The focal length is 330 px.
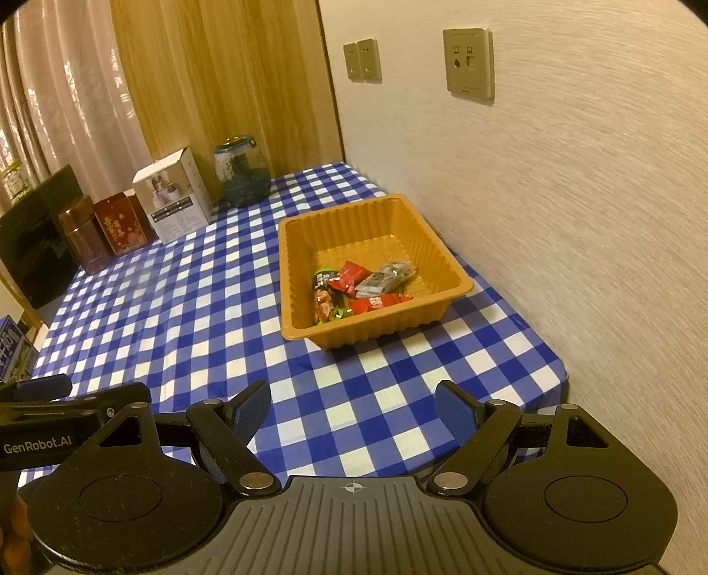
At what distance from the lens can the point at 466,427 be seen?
0.097 meters

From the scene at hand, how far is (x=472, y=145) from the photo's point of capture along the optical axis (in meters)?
0.359

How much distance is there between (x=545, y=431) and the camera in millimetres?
77

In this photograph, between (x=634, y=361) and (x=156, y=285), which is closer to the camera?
(x=634, y=361)

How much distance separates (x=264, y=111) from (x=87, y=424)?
83.7 centimetres

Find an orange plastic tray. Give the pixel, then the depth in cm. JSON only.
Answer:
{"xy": [447, 261], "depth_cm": 38.8}

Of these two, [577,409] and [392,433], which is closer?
[577,409]

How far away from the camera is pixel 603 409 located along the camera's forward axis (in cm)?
27.0

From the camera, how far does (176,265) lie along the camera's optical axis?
62.5cm

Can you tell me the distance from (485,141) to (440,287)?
0.631ft

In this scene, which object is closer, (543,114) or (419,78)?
(543,114)

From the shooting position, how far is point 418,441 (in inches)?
11.62

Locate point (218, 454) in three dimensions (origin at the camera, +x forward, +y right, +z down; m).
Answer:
(0.064, -0.030, 0.033)

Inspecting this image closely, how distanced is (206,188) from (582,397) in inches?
36.27

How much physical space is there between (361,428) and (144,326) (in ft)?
1.395

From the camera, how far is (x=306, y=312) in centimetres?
40.9

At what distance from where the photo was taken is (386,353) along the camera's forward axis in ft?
1.249

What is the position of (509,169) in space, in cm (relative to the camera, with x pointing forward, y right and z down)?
(31.6, 17.5, -15.2)
